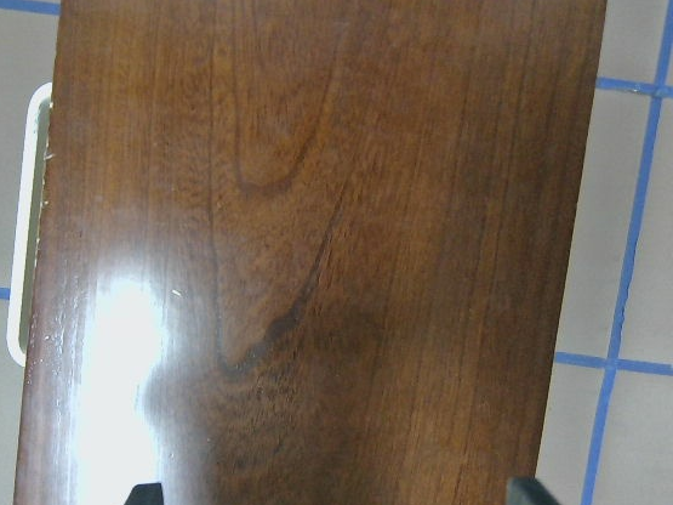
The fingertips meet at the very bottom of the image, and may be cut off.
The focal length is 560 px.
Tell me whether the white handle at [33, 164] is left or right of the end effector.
I'd say left.

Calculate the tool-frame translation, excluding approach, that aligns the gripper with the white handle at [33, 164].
It's 16.9 cm left and 11.3 cm up in the gripper's frame.

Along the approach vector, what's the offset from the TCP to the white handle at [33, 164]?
Around 19.5 cm to go.

